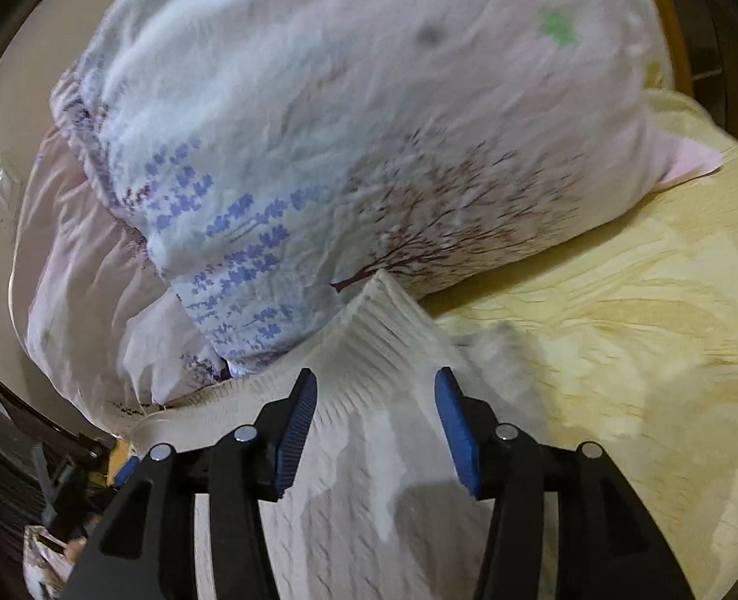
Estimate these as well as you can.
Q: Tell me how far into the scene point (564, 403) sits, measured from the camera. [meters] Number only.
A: 0.119
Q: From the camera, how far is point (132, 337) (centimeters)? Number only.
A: 23.4
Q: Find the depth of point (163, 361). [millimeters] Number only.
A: 245
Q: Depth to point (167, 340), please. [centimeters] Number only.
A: 24.0
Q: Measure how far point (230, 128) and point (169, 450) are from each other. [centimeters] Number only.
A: 12.7
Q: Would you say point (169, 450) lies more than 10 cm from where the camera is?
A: no
